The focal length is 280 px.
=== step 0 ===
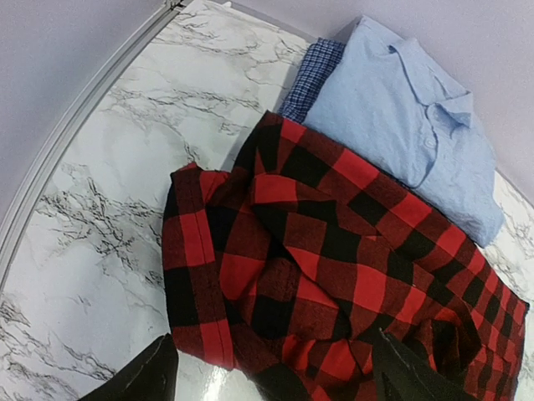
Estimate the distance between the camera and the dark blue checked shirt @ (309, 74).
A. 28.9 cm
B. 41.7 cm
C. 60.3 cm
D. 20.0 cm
A.

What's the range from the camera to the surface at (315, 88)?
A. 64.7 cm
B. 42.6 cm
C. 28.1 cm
C.

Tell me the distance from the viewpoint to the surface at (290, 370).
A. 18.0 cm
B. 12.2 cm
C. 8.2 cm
A.

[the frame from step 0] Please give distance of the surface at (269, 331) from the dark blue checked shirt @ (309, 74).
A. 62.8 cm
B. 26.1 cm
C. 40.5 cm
B.

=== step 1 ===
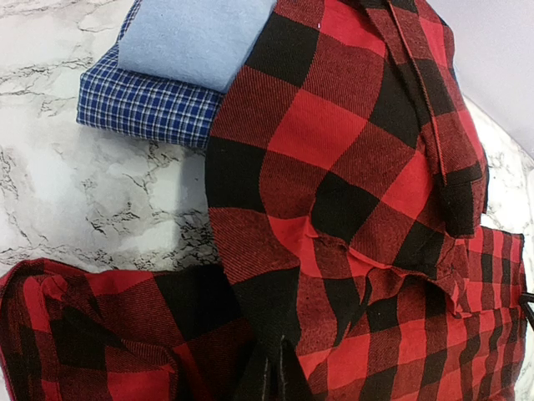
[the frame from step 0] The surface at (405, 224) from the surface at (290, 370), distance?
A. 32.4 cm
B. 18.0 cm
B.

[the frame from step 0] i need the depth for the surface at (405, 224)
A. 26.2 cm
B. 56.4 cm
A.

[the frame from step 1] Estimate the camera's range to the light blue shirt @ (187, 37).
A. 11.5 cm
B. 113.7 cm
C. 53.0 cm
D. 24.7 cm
A.

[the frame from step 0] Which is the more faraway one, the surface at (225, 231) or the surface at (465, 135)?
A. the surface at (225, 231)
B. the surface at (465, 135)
B.

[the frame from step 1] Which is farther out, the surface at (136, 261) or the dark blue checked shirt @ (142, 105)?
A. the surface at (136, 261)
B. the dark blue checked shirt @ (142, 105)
A.

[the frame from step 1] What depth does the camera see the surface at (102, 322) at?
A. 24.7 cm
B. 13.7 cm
B.

